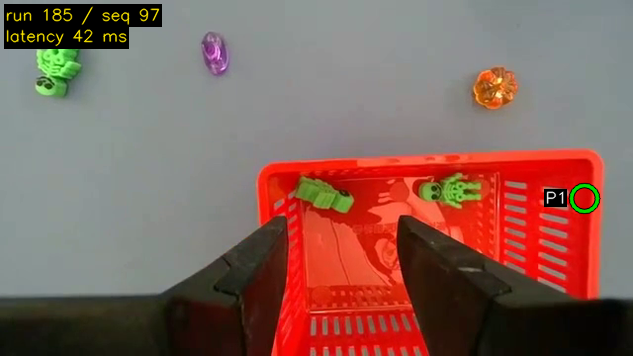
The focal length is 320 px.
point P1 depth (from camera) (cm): 14.5
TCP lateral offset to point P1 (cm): 11.2 to the right
